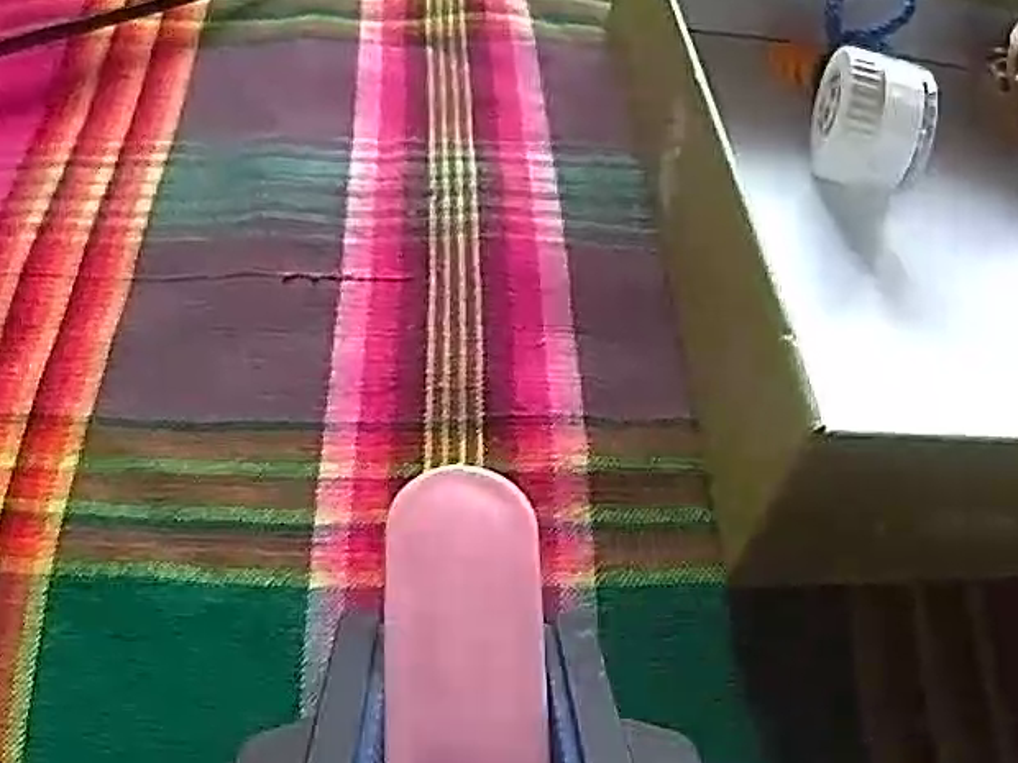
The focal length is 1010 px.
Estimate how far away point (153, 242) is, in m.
0.173
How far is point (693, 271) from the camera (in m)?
0.153
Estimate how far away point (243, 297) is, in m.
0.166
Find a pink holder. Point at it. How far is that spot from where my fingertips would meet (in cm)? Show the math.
Where the fingertips would meet: at (459, 654), depth ≈ 13.1 cm
Pink holder: at (467, 760), depth ≈ 9.8 cm
Forward = object depth − fingertip depth = 9.8 − 13.1 = -3.3 cm
Right of the fingertips ≈ 0.1 cm
Down from the fingertips ≈ 0.3 cm
Straight-line distance = √(forward² + right² + down²) = √((-3.3)² + 0.1² + 0.3²) = 3.3 cm
